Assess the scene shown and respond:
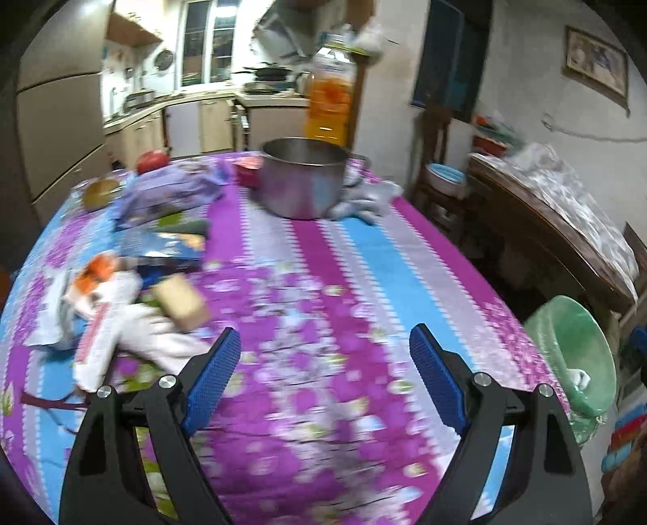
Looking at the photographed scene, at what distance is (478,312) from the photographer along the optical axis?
0.26 metres

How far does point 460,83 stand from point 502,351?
2.02m

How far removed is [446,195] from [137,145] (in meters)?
2.07

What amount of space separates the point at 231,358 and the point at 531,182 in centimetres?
119.3

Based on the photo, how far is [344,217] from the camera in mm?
362

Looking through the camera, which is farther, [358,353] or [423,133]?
[423,133]

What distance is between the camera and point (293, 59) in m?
1.66

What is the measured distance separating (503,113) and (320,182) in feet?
6.89

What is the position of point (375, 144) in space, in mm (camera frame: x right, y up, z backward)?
(296, 735, -1351)

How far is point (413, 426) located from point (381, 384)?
46 millimetres

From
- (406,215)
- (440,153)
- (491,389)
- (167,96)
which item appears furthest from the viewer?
(167,96)

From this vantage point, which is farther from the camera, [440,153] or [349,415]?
[440,153]

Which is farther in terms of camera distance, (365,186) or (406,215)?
(406,215)

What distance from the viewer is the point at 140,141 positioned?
4.017 feet

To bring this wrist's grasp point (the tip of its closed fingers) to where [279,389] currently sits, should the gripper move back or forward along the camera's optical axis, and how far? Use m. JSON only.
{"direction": "forward", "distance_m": 0.041}

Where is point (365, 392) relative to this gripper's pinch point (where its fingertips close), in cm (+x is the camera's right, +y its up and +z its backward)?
(3.2, -6.6, -4.7)

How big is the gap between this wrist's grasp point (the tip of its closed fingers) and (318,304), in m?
0.11

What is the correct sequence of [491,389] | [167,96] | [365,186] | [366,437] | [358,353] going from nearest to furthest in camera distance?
[491,389]
[366,437]
[358,353]
[365,186]
[167,96]

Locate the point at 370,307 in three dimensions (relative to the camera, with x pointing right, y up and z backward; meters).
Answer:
(0.044, -0.041, -0.245)

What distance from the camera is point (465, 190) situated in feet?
3.76

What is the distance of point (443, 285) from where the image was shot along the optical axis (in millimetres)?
284

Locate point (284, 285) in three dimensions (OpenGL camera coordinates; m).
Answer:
(-0.043, -0.020, -0.250)

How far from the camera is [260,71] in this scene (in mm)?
1522

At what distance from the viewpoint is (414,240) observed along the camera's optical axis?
34.7 centimetres

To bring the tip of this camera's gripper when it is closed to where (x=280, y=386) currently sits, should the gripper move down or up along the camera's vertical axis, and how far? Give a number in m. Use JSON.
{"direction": "down", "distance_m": 0.058}

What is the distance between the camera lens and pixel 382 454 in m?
0.14

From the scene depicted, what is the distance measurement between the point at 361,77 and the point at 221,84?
2.38 meters
